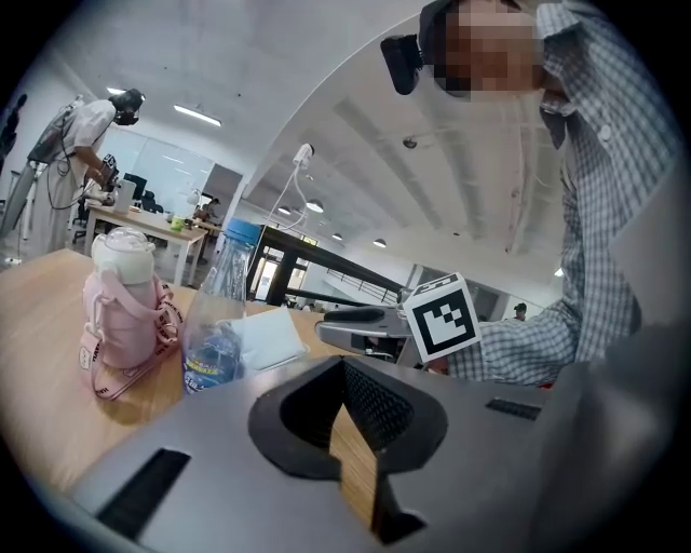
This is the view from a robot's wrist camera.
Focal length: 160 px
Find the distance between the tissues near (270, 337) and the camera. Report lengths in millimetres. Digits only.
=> 232
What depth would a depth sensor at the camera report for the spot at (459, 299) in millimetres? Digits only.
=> 132
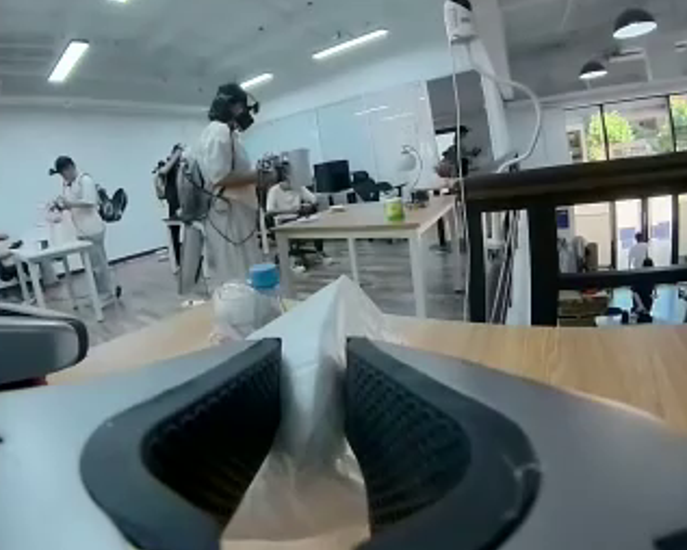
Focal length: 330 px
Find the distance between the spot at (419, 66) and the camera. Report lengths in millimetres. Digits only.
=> 4485
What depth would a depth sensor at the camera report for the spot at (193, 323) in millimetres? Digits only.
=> 776
